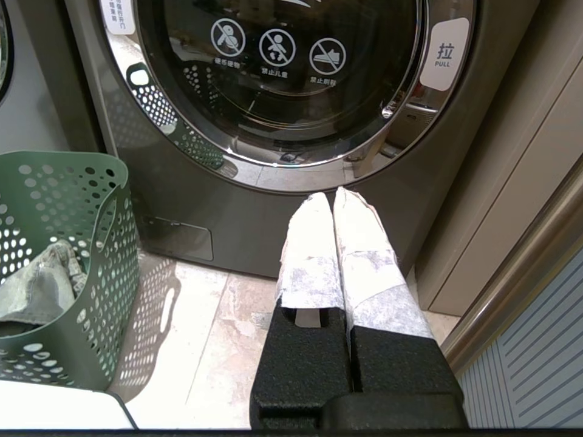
The camera is separated from the spot at (31, 45) by 66.7 cm.
Seen from the camera, of the spot at (386, 203) and the spot at (524, 61) the further one is the spot at (386, 203).
The camera sees the spot at (394, 73) at a depth of 58.8 cm.
Seen from the camera, the spot at (251, 292) lies at a depth of 93.2 cm.
In this image, the spot at (204, 102) is behind the spot at (467, 325) by roughly 35.5 cm.
In the real scene, the spot at (394, 73) and the spot at (467, 325) are separated by 41.6 cm, point to point.
A straight line from the spot at (204, 102) to the spot at (386, 203) would be 37.1 cm long.
